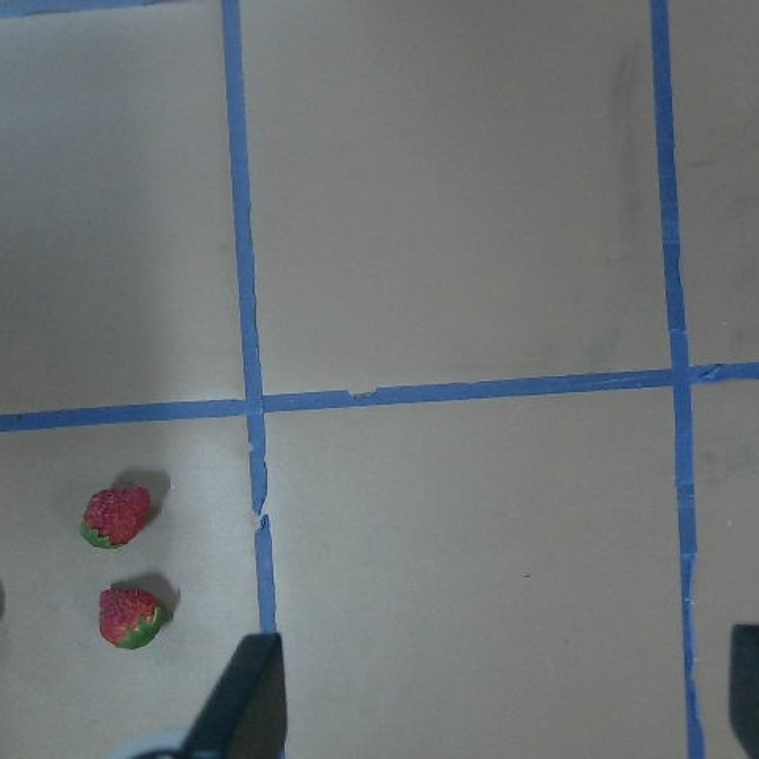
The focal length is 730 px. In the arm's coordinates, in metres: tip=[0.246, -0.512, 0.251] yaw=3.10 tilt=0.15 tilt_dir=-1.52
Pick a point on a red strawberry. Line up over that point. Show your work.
Red strawberry: at (116, 514)
Going straight down, the gripper lands at: (480, 503)
Offset right in the image ≈ -0.196 m
Offset up in the image ≈ 0.001 m
Image right, in the arm's axes = (cos(yaw), sin(yaw)) = (cos(3.10), sin(3.10)) = (-0.999, 0.042)
Image up, in the arm's axes = (-sin(yaw), cos(yaw)) = (-0.042, -0.999)
Move = offset right × image right + offset up × image up = -0.196 × (-0.999, 0.042) + 0.001 × (-0.042, -0.999) = (0.196, -0.009) m
New position = tip + move = (0.246, -0.512) + (0.196, -0.009) = (0.442, -0.521) m
Length of the move = √(0.196² + (-0.009)²) = 0.196 m
Lined up already (within 0.02 m)? 0.196 ≥ 0.02, so no
